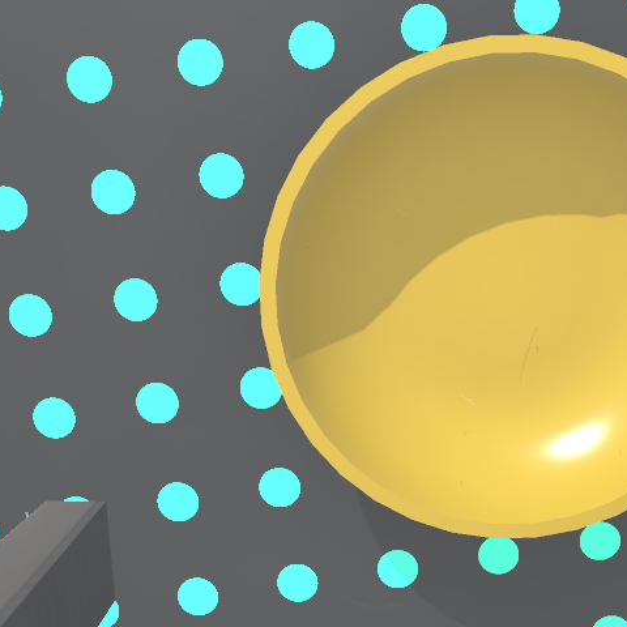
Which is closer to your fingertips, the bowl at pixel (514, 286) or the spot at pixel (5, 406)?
bowl
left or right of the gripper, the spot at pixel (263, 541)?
left
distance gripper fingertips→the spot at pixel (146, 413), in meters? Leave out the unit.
0.071
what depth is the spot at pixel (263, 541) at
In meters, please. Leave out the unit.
0.181
